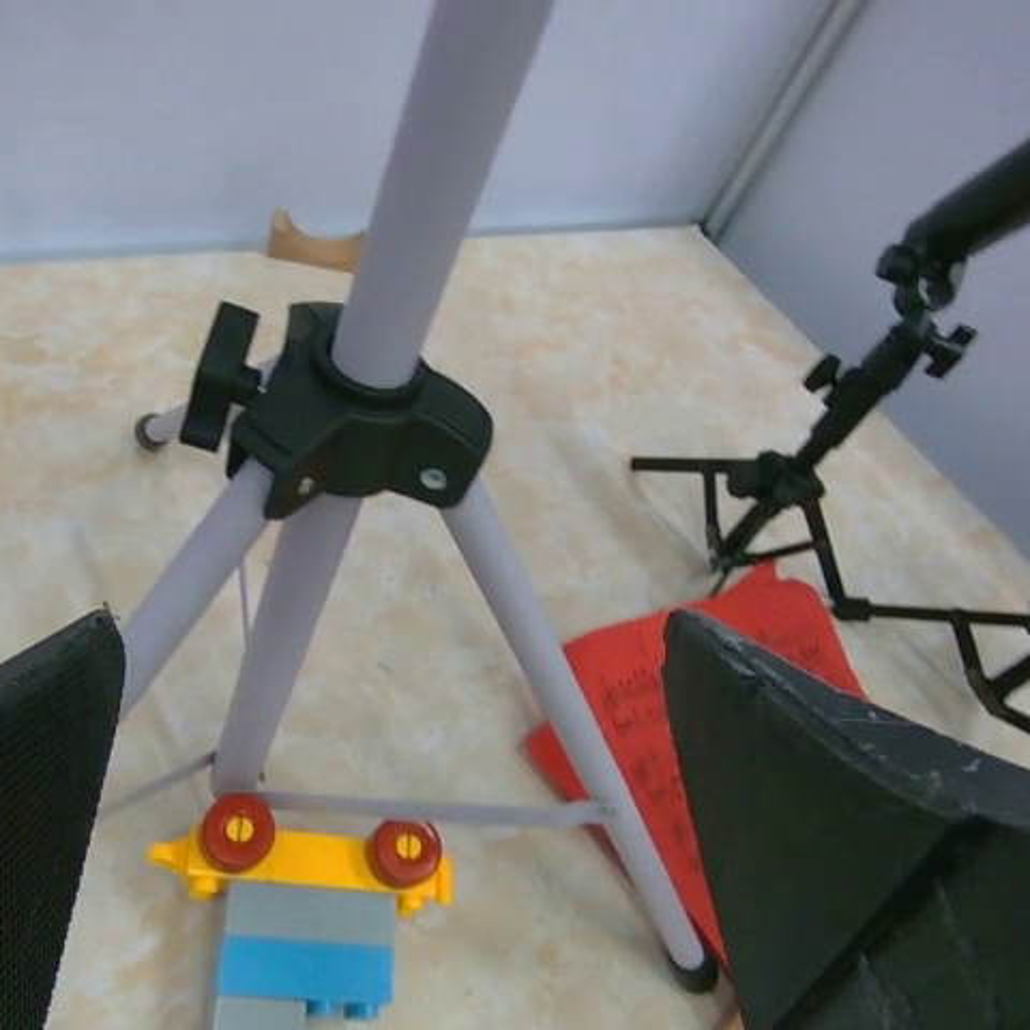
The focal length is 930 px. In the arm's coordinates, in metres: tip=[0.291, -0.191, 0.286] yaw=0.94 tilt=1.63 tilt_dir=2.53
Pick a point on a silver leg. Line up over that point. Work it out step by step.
Silver leg: at (475, 524)
Spot straight below the gripper: below the image
Error right in the image ~ 0.033 m
Error up in the image ~ 0.072 m
Image right, in the arm's axes = (cos(yaw), sin(yaw)) = (cos(0.94), sin(0.94)) = (0.590, 0.808)
Image up, in the arm's axes = (-sin(yaw), cos(yaw)) = (-0.808, 0.590)
Move = error right * image right + error up * image up = 0.033 * (0.590, 0.808) + 0.072 * (-0.808, 0.590) = (-0.039, 0.069) m
Target = tip + move = (0.291, -0.191) + (-0.039, 0.069) = (0.252, -0.122) m
Distance to move = sqrt((-0.039)**2 + 0.069**2) = 0.079 m
Already lined up (within 0.02 m)? 0.079 >= 0.02, so no
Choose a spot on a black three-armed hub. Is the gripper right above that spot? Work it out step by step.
Black three-armed hub: at (348, 438)
Spot straight below the gripper: below the image
Error right in the image ~ -0.006 m
Error up in the image ~ 0.065 m
Image right, in the arm's axes = (cos(yaw), sin(yaw)) = (cos(0.94), sin(0.94)) = (0.590, 0.808)
Image up, in the arm's axes = (-sin(yaw), cos(yaw)) = (-0.808, 0.590)
Move = error right * image right + error up * image up = -0.006 * (0.590, 0.808) + 0.065 * (-0.808, 0.590) = (-0.056, 0.034) m
Target = tip + move = (0.291, -0.191) + (-0.056, 0.034) = (0.235, -0.157) m
Distance to move = sqrt((-0.056)**2 + 0.034**2) = 0.066 m
Lined up (within 0.02 m)? 0.066 >= 0.02, so no
